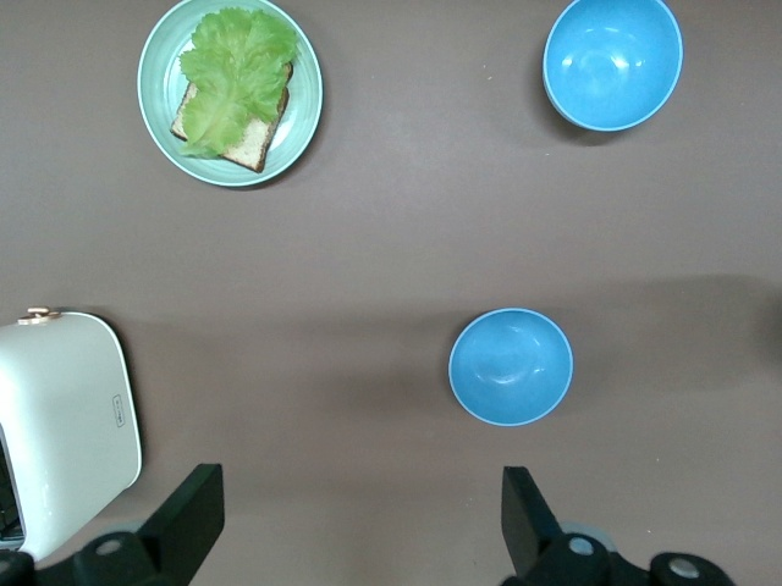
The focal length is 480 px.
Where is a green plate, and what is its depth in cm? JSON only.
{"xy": [161, 79], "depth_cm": 51.3}
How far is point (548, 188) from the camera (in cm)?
52.9
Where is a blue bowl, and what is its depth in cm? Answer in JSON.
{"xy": [615, 51], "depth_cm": 49.2}
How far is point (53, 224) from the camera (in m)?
0.55
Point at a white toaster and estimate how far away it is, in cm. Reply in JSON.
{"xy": [69, 427], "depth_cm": 46.8}
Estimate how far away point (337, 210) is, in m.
0.54
